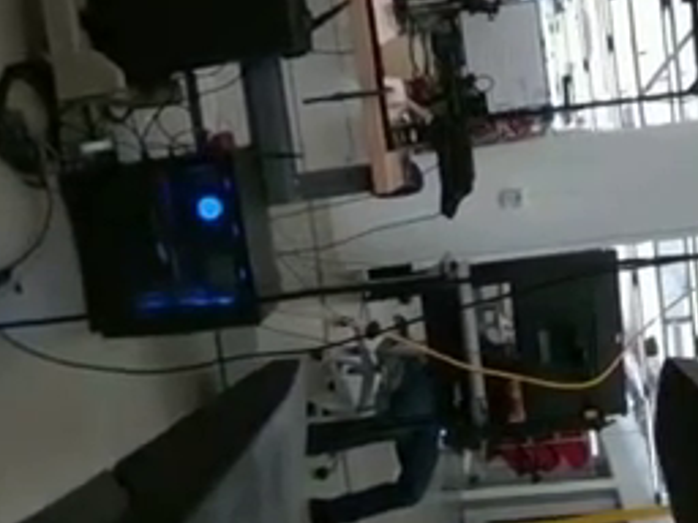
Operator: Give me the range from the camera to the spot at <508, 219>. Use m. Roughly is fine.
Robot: 4.56 m
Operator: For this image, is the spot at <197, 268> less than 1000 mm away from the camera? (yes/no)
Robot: no
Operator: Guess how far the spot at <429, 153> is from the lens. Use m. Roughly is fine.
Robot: 3.01 m
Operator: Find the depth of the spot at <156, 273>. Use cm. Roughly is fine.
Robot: 244 cm
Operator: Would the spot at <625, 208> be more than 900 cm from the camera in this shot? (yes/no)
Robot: no
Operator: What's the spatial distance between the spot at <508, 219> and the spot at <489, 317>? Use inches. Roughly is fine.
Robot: 68 in
